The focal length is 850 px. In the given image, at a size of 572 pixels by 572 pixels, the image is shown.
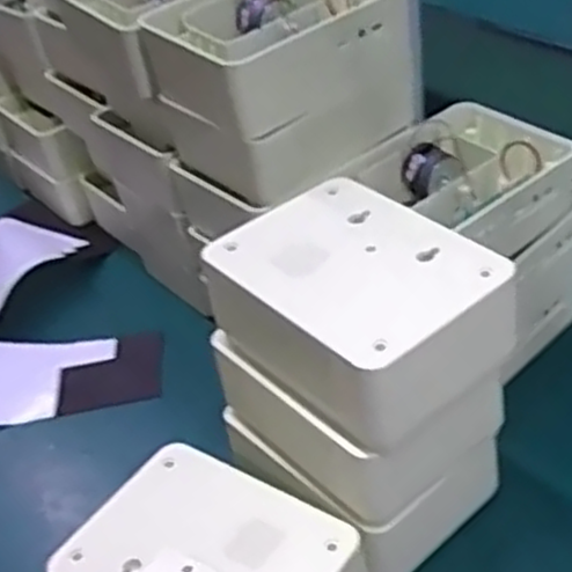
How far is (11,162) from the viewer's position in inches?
33.15

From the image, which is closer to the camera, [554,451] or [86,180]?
[554,451]

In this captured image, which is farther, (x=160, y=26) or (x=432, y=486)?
(x=160, y=26)

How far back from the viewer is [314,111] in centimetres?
52.2

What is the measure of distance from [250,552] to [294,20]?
12.32 inches

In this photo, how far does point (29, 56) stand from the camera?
30.38 inches

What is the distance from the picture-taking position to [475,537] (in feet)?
1.58

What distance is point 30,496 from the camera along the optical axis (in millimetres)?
577

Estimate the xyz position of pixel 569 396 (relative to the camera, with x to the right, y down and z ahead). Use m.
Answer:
(0.205, 0.080, 0.595)

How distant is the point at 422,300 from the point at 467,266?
0.03m

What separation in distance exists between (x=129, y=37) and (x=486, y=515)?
36.0cm

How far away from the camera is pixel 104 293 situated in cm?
72.0

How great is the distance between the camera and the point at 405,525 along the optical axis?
0.45m

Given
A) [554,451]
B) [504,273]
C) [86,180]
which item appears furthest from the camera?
[86,180]

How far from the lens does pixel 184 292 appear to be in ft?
2.33

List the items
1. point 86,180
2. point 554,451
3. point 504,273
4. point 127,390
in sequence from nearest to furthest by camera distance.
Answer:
point 504,273 → point 554,451 → point 127,390 → point 86,180

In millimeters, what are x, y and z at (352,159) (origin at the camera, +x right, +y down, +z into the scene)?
(44, -83, 559)

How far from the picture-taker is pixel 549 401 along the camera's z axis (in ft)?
1.90

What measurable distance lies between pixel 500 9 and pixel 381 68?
85.8 cm

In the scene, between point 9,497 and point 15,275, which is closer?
point 9,497

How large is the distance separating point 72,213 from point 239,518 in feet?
1.47

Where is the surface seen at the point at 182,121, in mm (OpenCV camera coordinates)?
(-66, -107, 571)

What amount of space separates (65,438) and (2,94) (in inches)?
14.76
